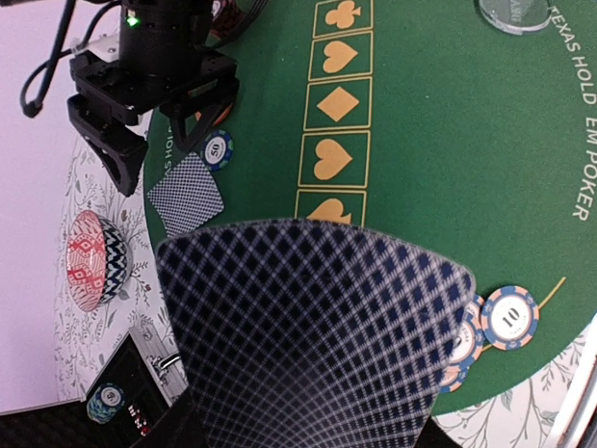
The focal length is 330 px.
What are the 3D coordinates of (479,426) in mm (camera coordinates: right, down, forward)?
(124, 139, 173)

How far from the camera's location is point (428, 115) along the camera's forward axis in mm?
209

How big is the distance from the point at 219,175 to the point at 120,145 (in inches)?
5.05

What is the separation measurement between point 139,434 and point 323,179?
36.9 cm

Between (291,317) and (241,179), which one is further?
(241,179)

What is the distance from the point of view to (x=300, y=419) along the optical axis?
6.9 cm

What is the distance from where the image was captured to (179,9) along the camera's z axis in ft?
0.469

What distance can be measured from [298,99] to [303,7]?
0.340 ft

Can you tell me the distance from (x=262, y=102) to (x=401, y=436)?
273 millimetres

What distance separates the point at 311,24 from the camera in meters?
0.261

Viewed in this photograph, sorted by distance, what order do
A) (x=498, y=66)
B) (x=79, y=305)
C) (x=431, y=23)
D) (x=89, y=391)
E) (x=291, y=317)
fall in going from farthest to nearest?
(x=89, y=391) > (x=79, y=305) > (x=431, y=23) > (x=498, y=66) > (x=291, y=317)

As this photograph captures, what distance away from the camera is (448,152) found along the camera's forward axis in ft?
0.659

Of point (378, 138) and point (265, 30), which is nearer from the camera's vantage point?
point (378, 138)

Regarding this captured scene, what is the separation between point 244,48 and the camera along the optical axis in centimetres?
29.7

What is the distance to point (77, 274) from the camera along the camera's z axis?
0.351m

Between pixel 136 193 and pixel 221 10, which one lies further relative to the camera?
pixel 136 193

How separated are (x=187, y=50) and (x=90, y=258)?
0.322 metres

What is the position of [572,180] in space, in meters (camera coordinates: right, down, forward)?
(0.175, -0.027, 0.158)

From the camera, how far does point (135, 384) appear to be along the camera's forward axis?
325mm

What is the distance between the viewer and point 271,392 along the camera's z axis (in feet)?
0.222

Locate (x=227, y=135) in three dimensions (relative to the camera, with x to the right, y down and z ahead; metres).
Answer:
(-0.065, -0.082, 0.291)

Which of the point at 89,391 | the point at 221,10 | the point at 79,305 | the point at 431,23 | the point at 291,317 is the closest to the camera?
the point at 291,317
